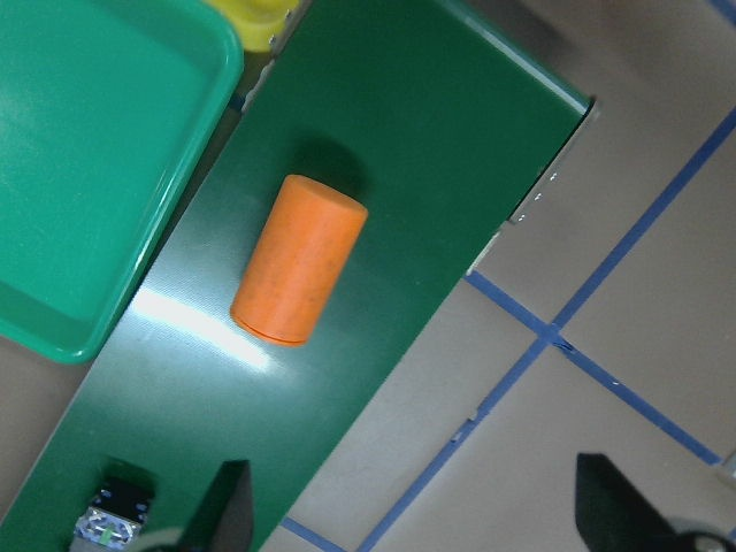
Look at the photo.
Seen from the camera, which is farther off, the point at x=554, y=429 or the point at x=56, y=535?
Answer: The point at x=554, y=429
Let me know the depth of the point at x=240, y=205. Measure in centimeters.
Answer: About 29.9 centimeters
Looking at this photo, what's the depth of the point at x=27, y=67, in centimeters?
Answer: About 33.3 centimeters
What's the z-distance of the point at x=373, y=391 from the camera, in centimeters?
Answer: About 32.1 centimeters
